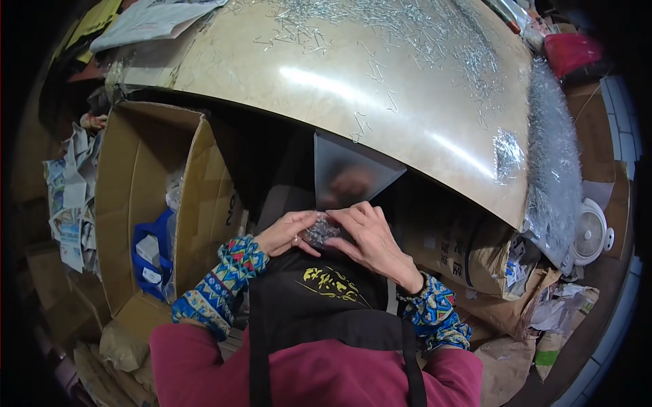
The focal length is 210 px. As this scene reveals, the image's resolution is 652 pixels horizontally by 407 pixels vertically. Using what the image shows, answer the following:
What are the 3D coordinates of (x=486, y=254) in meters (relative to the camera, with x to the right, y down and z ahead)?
(0.485, 0.139, 0.489)

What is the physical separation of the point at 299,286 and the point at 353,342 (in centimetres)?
15.6

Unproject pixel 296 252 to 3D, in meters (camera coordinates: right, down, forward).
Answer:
(-0.068, 0.097, 0.455)

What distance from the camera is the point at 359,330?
0.813ft

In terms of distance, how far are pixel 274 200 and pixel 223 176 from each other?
0.458 feet

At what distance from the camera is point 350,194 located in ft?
1.29

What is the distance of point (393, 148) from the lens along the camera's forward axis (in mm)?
285

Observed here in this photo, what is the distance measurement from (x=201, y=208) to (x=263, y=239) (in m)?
0.16

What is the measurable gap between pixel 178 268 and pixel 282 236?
0.742 ft

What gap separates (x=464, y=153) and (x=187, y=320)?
0.55 m

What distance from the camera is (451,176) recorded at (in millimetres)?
301

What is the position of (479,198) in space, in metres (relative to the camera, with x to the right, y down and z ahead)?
(0.285, -0.020, 0.314)

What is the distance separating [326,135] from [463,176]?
0.24m

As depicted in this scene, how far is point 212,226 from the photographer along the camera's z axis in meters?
0.47

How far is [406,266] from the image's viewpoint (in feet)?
0.99

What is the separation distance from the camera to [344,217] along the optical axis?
1.051 ft

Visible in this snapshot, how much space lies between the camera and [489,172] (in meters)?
0.31

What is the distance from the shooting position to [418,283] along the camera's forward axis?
0.30 meters
